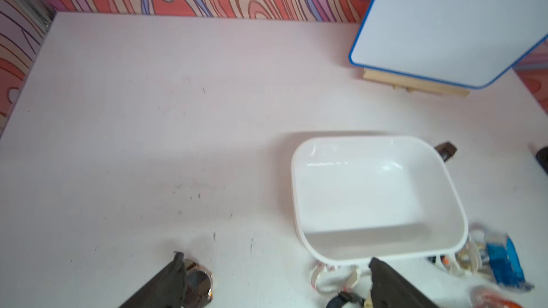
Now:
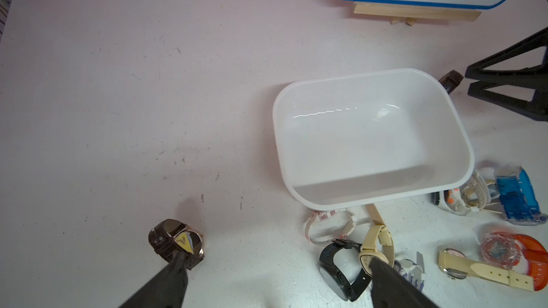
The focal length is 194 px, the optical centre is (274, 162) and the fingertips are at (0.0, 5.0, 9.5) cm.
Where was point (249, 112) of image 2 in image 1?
[265, 155]
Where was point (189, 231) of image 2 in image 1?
[199, 271]
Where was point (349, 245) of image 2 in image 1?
[354, 299]
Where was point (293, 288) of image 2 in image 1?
out of view
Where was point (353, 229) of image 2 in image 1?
[357, 281]
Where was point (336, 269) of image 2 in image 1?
out of view
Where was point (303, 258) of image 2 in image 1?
[308, 307]
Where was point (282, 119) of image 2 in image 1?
[299, 167]
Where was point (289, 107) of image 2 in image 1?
[306, 157]
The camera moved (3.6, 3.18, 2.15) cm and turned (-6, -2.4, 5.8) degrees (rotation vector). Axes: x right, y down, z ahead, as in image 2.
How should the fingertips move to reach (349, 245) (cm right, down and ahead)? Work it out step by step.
Match in image 1: (354, 299)
Lens distortion: small
With the camera's turn undone = (354, 299) rotated by (6, 2.4, -5.8) degrees = (370, 264)
Disparity in x = 370 − 349 = 21 px
Pixels from centre = 370 − 274 = 96 px
Depth = (focal length × move right − pixels from centre × move ahead) / disparity = (194 × 3.6 − 96 × 2.15) / 21 = (698.4 − 206.4) / 21 = 492 / 21 = 23.4 cm
Right of the camera ≈ 9.0 cm
Down from the camera ≈ 9.4 cm
From the fingertips = (right, down, depth) − fingertips = (9.0, 9.4, 23.4) − (0.0, 5.0, 9.5) = (9.0, 4.4, 13.9) cm
Between the fingers? no
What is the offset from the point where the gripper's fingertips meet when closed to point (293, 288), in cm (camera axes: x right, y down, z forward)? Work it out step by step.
Match in image 1: out of view, so can't triangulate
Depth by eye ≈ 24.7 cm
Right of the camera ≈ 2.3 cm
Down from the camera ≈ 15.1 cm
From the fingertips = (right, down, depth) − fingertips = (2.3, 15.1, 24.7) − (0.0, 5.0, 9.5) = (2.3, 10.1, 15.2) cm
Between the fingers? no
